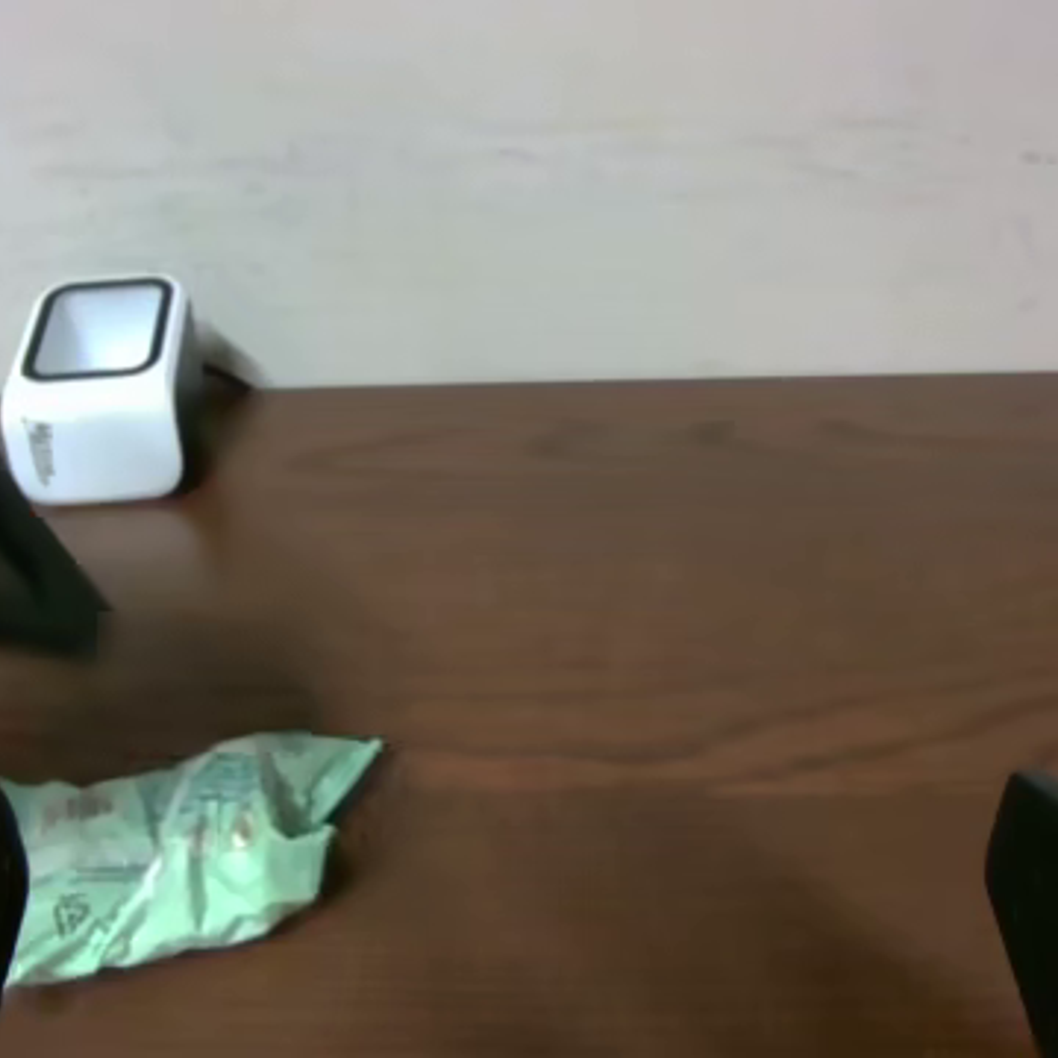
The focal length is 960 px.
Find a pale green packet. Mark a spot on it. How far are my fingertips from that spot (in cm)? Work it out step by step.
Where the fingertips would meet: at (489, 875), depth ≈ 9.5 cm
Pale green packet: at (177, 853), depth ≈ 26.1 cm
Forward = object depth - fingertip depth = 26.1 - 9.5 = 16.6 cm
Right of the fingertips ≈ -8.6 cm
Down from the fingertips ≈ 5.5 cm
Total distance = √(forward² + right² + down²) = √(16.6² + (-8.6)² + 5.5²) = 19.5 cm
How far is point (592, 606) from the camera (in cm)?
39.2
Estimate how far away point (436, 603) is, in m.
0.40
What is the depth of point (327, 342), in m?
0.58
